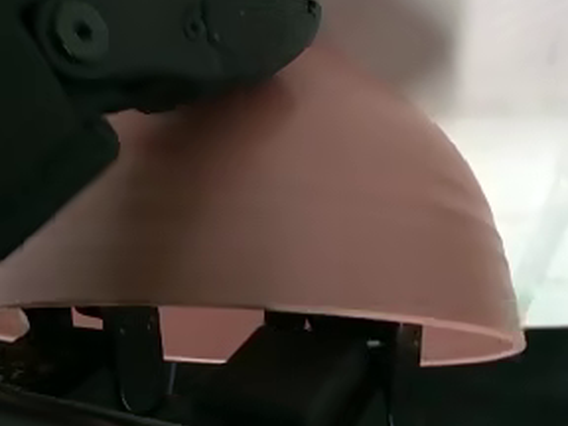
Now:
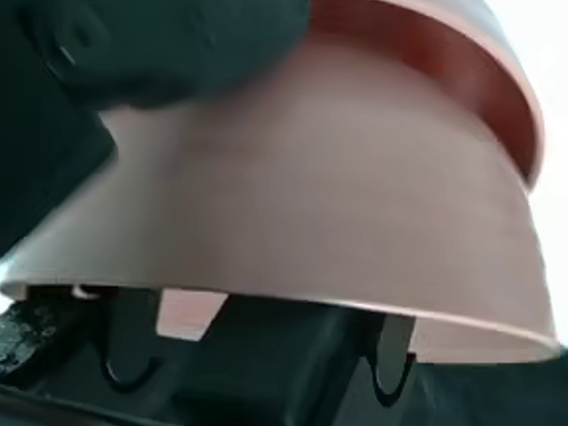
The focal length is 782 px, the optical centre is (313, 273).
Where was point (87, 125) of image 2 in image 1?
on the gripper
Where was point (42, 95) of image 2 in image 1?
on the gripper
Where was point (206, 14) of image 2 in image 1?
on the gripper
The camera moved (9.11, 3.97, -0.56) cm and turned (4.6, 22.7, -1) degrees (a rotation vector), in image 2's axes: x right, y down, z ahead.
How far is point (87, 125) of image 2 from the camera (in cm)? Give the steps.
Same point in image 1: it moves with the camera, so can't triangulate
Depth ≈ 9.2 cm
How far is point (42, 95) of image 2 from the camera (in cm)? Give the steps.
Same point in image 1: it moves with the camera, so can't triangulate
Depth ≈ 8.6 cm
